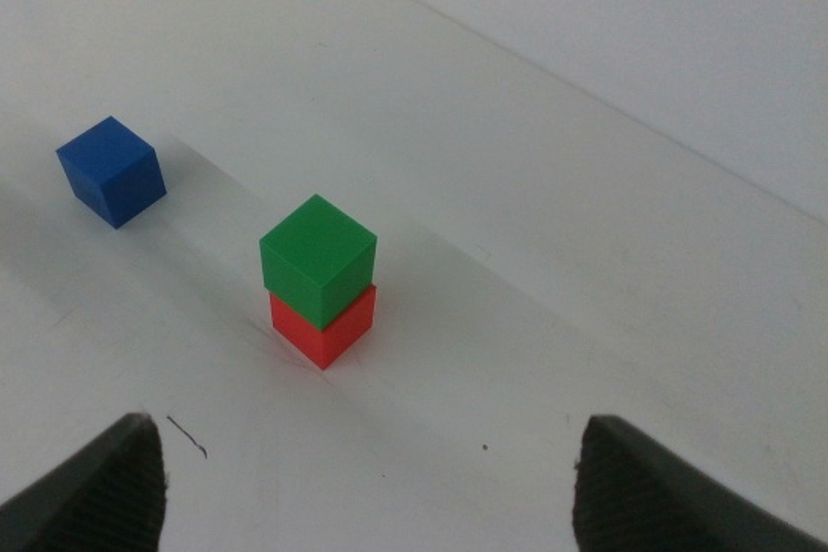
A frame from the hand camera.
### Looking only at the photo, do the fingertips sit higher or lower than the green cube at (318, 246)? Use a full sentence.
In the photo, the fingertips appear lower than the green cube at (318, 246).

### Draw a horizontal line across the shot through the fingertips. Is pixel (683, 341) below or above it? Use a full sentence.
Pixel (683, 341) appears above the fingertips in the shot.

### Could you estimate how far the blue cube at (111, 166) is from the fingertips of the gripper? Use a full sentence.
The blue cube at (111, 166) lies roughly 42.4 centimeters from the fingertips.

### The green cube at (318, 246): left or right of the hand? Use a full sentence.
In the photo, the green cube at (318, 246) is found to the left of the gripper.

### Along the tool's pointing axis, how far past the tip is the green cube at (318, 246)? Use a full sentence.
Counting only the direction the gripper points, the green cube at (318, 246) is ahead of the jaw tips by 28.4 centimeters.

